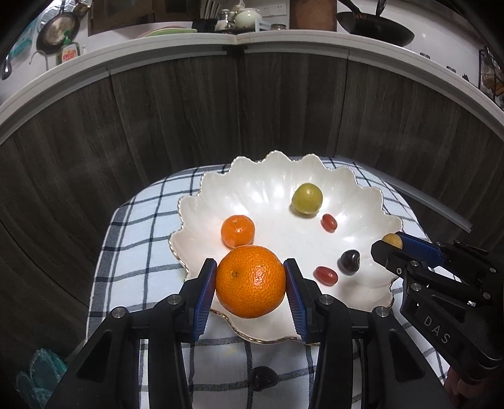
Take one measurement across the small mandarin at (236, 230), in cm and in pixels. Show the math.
True span ≈ 4.5 cm
Endpoints: (221, 235), (255, 226)
Span in pixels = √((255 − 221)² + (235 − 226)²) = 35 px
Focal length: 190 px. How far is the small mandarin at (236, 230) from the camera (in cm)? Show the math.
Depth = focal length × true span / span in pixels = 190 × 4.5 / 35 = 24.4 cm
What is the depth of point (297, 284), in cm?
8.6
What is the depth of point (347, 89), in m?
0.403
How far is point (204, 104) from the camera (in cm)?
53.5
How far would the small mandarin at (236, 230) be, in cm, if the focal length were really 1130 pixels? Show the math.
Depth = focal length × true span / span in pixels = 1130 × 4.5 / 35 = 145.3 cm
